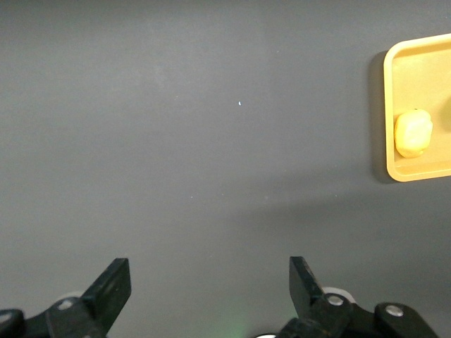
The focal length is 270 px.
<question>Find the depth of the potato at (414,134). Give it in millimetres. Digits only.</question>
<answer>501</answer>
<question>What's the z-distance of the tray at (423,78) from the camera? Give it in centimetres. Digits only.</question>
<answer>52.0</answer>
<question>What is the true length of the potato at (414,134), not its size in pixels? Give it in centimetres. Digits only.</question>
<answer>8.9</answer>
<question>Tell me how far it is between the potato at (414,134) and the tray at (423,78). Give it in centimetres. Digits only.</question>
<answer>11.7</answer>
